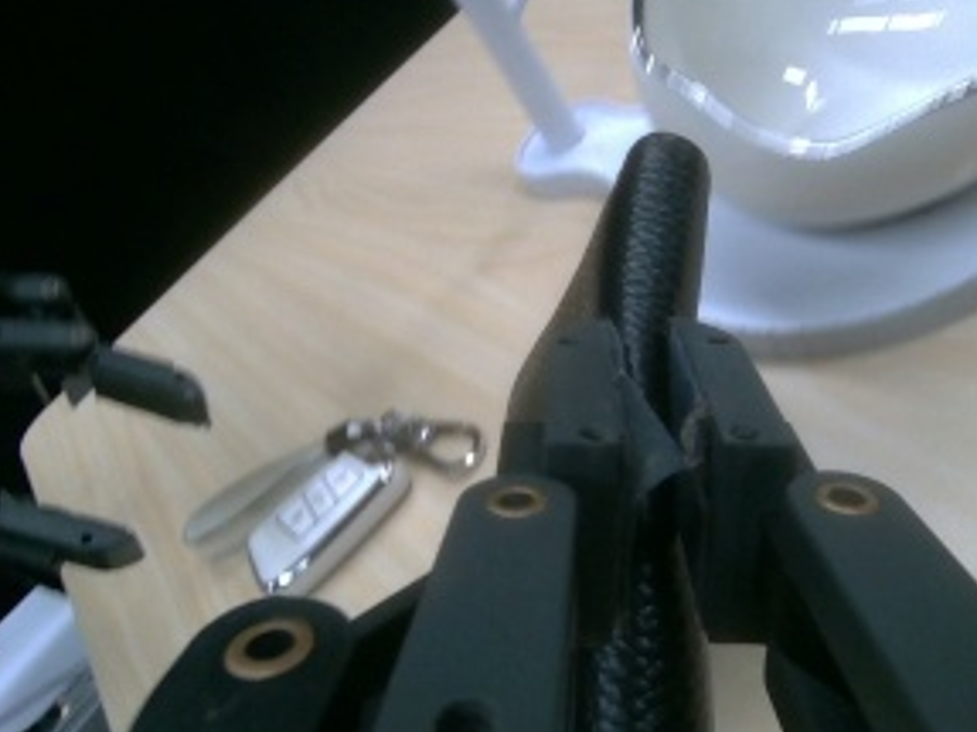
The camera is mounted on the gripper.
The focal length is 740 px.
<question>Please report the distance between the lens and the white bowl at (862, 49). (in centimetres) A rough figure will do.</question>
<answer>Approximately 25 cm.</answer>
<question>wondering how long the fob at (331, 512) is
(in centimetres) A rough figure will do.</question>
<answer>Approximately 6 cm.</answer>
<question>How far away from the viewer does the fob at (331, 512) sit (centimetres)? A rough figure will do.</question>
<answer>Approximately 28 cm.</answer>
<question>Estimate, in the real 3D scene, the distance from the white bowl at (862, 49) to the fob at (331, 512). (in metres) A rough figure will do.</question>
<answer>Approximately 0.25 m.</answer>
